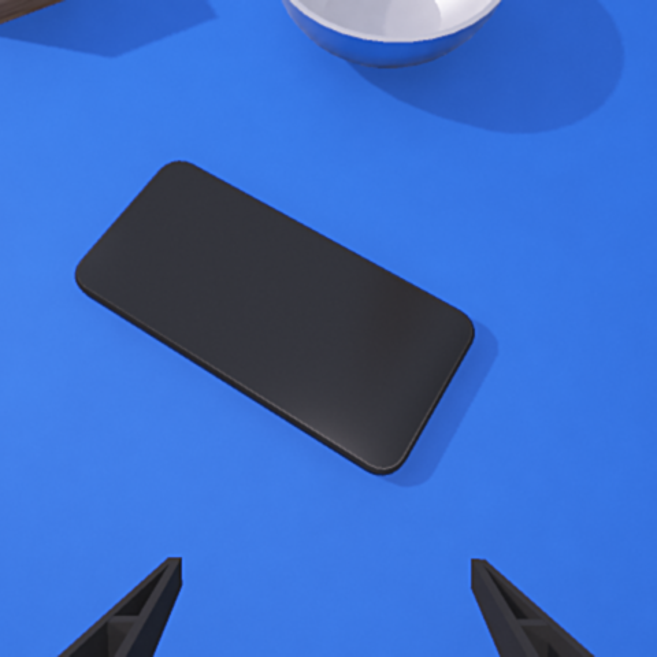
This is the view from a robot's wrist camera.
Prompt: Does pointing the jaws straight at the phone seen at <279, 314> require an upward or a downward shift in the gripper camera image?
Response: up

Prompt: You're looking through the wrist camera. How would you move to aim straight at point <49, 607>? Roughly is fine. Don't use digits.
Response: ten centimetres to the left, then five centimetres down

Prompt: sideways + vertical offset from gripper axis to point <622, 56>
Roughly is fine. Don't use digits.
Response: fifteen centimetres to the right, then eighteen centimetres up

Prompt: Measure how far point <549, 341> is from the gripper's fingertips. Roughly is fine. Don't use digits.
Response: fifteen centimetres

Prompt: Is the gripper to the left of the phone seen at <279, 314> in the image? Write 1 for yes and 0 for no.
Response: 0

